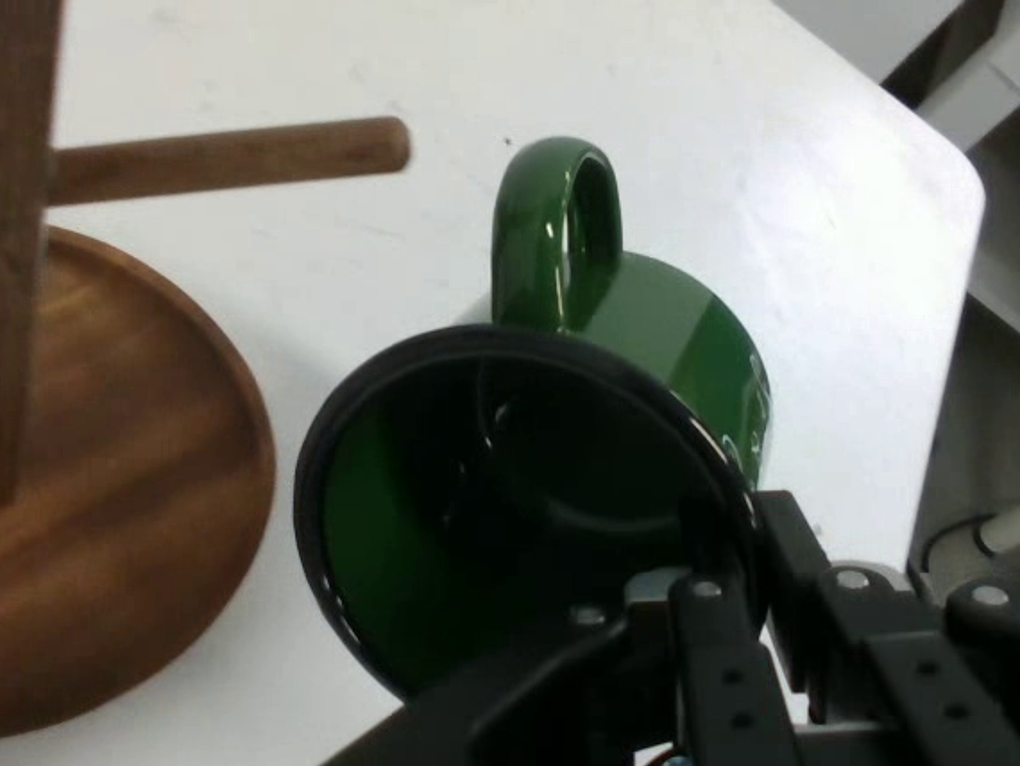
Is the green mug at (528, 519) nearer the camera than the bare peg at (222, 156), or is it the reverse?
the bare peg
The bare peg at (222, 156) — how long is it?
0.059m
